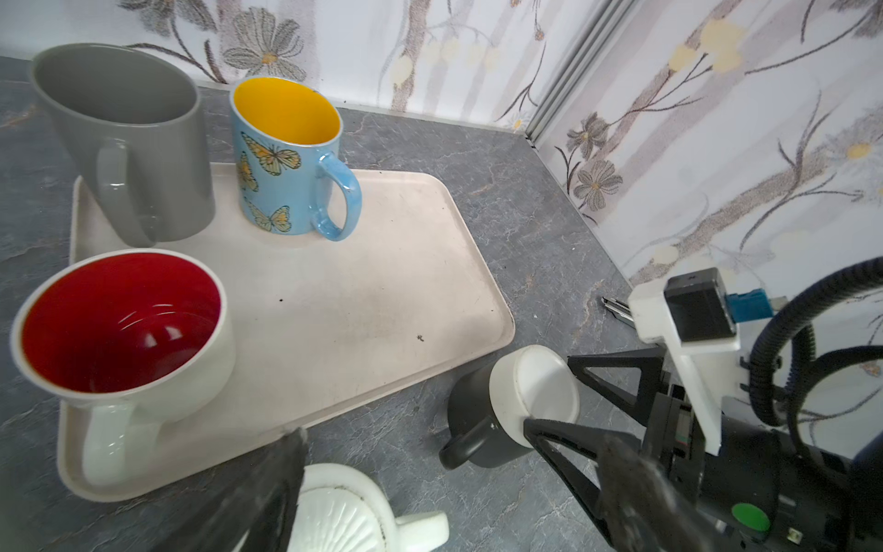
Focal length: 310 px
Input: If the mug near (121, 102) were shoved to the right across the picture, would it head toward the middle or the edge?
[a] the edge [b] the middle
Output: [b]
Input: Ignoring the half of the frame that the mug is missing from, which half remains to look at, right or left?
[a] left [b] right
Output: [a]
